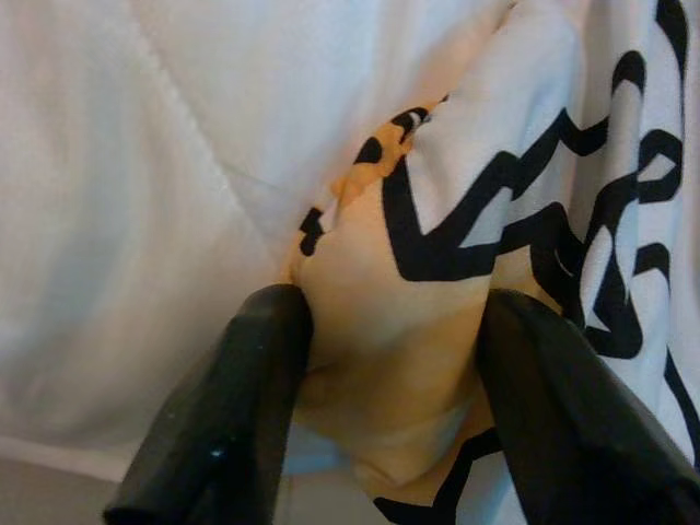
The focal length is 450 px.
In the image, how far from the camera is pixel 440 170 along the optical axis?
8.3cm

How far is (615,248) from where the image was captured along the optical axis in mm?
97

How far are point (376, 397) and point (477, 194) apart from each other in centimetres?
4.4

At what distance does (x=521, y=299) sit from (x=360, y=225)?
33 millimetres

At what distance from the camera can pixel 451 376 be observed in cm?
8.9

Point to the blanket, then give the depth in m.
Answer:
(394, 329), 0.085 m

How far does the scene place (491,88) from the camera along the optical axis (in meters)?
0.089

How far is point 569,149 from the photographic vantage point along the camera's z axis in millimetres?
105

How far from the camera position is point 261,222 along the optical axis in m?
0.102

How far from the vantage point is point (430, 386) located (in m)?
0.089

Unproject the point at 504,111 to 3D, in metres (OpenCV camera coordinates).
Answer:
(0.030, -0.030, 0.088)

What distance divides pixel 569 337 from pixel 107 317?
0.297 ft

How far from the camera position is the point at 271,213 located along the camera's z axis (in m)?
0.102

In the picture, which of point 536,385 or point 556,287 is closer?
point 536,385

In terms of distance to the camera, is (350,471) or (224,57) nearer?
(224,57)

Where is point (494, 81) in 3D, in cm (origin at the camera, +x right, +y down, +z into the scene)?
(2.8, -3.6, 8.9)

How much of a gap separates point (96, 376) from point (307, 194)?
60mm
